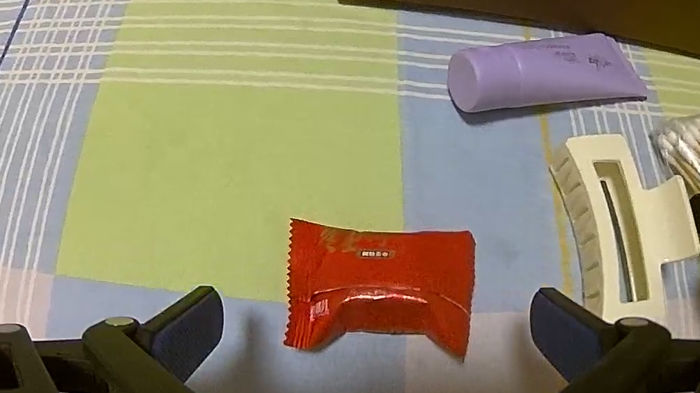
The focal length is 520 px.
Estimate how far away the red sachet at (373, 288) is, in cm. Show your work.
True size ≈ 6.8 cm
Endpoints: (288, 284), (471, 294)
Size in pixels = √((471 − 288)² + (294 − 284)²) = 183 px
Distance from the camera = focal length × true size / size in pixels = 520 × 6.8 / 183 = 19.3 cm
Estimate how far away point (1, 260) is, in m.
0.19
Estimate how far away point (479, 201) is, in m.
0.22
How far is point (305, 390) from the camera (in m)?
0.18
